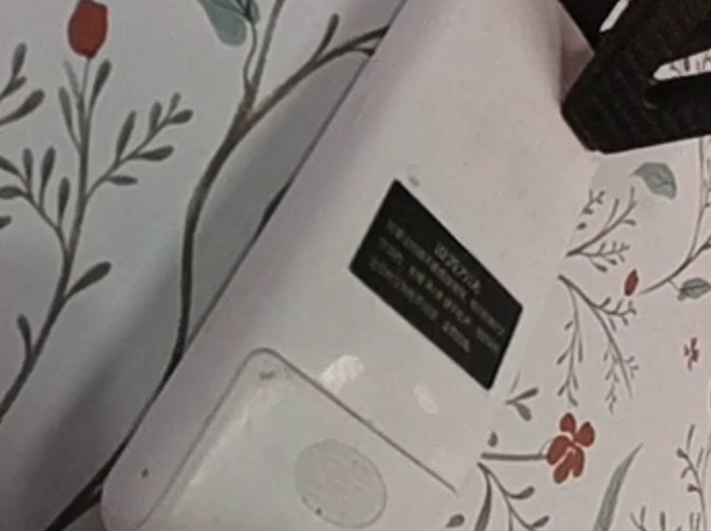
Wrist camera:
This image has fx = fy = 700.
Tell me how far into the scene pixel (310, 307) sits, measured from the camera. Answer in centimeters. ~9.7 cm.
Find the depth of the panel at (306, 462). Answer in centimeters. ~9.5 cm.
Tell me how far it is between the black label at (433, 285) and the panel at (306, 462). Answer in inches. ~1.4 in.
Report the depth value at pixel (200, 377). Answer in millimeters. ~91 mm.
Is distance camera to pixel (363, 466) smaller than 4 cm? Nope.
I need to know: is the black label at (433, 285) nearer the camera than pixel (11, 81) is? Nope.
